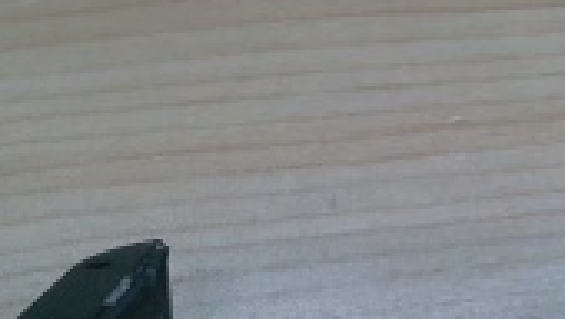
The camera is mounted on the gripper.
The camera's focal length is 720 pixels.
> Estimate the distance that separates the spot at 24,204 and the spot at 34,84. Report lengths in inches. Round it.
1 in.
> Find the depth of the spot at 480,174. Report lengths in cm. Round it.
13 cm.
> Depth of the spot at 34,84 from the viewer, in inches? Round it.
6 in.
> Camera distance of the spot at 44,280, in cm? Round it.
12 cm.
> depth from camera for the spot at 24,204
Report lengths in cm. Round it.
13 cm.
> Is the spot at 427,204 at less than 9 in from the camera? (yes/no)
Yes.
